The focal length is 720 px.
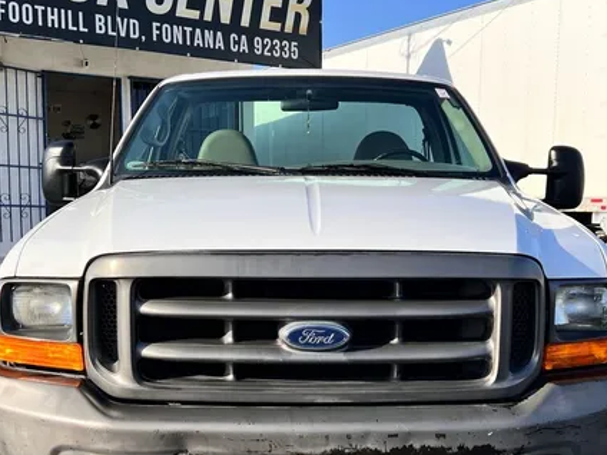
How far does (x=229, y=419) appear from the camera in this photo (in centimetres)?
207

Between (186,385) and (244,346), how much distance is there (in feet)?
0.70

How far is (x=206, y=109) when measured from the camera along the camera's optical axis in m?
4.06

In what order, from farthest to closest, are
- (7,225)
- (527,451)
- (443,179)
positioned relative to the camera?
1. (7,225)
2. (443,179)
3. (527,451)

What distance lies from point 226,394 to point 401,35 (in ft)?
32.8

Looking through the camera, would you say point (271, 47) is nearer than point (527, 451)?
No

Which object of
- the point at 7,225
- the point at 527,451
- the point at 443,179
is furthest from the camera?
the point at 7,225

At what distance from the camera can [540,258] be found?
91.1 inches

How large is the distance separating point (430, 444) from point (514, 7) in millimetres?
8764

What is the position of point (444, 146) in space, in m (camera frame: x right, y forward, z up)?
(0.74, 3.82, 0.42)

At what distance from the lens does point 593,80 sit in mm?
8853

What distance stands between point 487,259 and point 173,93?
2.30m

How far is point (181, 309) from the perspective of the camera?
2.18 meters

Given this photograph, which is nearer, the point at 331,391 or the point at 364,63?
the point at 331,391

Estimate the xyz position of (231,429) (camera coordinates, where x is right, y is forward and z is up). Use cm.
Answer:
(-21, 204, -59)

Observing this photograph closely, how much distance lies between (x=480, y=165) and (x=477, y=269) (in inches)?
56.4

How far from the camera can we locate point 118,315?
221cm

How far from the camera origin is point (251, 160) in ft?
11.4

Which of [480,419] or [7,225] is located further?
[7,225]

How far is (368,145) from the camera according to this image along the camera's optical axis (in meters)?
3.68

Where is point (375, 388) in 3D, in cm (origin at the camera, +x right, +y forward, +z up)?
(22, 218, -50)

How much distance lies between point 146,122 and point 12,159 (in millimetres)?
7410

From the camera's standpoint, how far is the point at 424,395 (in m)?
2.18
